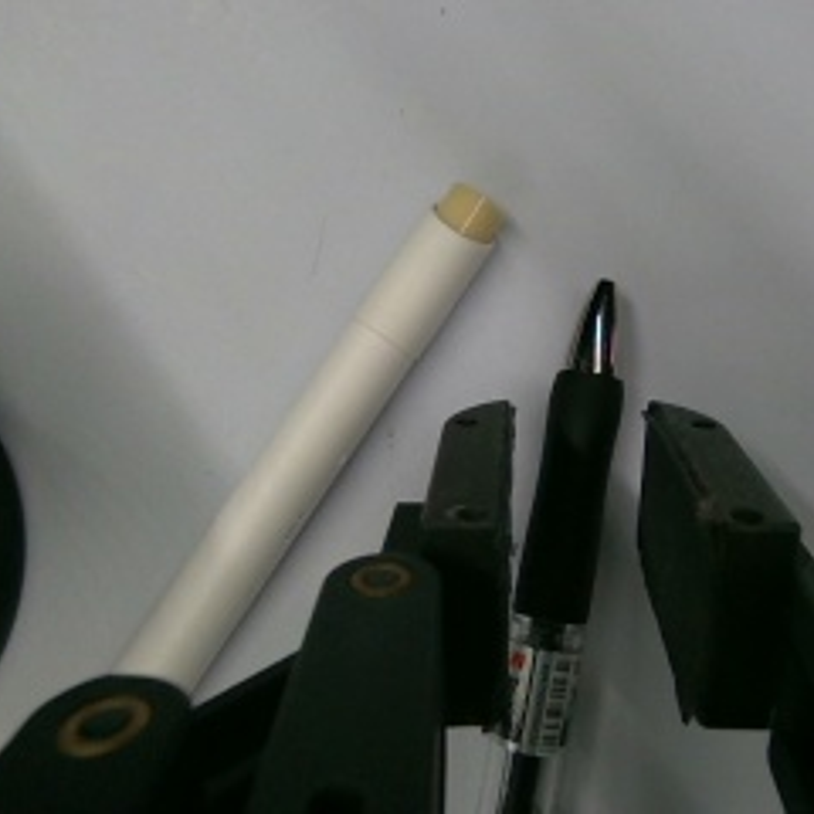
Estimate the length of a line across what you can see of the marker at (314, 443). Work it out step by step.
Physical span ≈ 1.1 cm
Endpoints: (287, 425), (343, 463)
Span in pixels = √((343 − 287)² + (463 − 425)²) = 68 px
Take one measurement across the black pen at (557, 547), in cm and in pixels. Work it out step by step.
Physical span ≈ 1.1 cm
Endpoints: (528, 543), (595, 554)
Span in pixels = √((595 − 528)² + (554 − 543)²) = 68 px
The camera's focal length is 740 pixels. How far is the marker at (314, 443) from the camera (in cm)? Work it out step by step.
Distance = focal length × physical span / span in pixels = 740 × 1.1 / 68 = 12.0 cm
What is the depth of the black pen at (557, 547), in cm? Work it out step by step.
Distance = focal length × physical span / span in pixels = 740 × 1.1 / 68 = 12.0 cm
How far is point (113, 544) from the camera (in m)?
0.129
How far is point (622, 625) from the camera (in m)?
0.120
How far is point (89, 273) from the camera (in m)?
0.137
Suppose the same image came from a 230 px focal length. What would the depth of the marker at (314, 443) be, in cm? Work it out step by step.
Distance = focal length × physical span / span in pixels = 230 × 1.1 / 68 = 3.7 cm
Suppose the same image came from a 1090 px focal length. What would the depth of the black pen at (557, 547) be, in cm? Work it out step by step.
Distance = focal length × physical span / span in pixels = 1090 × 1.1 / 68 = 17.6 cm
